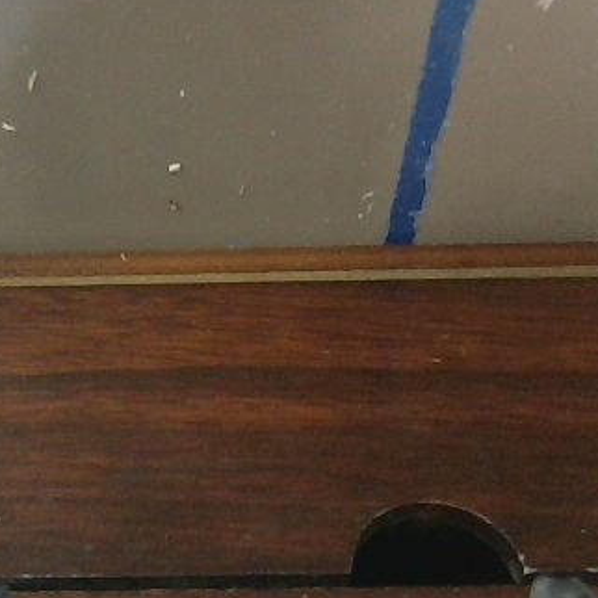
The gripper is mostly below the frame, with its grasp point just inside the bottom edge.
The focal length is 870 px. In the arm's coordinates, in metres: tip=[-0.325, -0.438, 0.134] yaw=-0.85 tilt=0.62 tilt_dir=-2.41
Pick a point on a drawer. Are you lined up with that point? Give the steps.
Drawer: at (140, 429)
Going straight down, the gripper lands at: (250, 159)
Gap right in the picture ≈ -0.030 m
Gap up in the picture ≈ -0.035 m
Picture right, in the arm's axes = (cos(yaw), sin(yaw)) = (cos(-0.85), sin(-0.85)) = (0.660, -0.751)
Picture up, in the arm's axes = (-sin(yaw), cos(yaw)) = (0.751, 0.660)
Move = gap right × picture right + gap up × picture up = -0.030 × (0.660, -0.751) + (-0.035) × (0.751, 0.660) = (-0.046, -0.001) m
Target = tip + move = (-0.325, -0.438) + (-0.046, -0.001) = (-0.371, -0.439) m
Length of the move = √((-0.046)² + (-0.001)²) = 0.046 m
Lined up (within 0.02 m)? 0.046 ≥ 0.02, so no
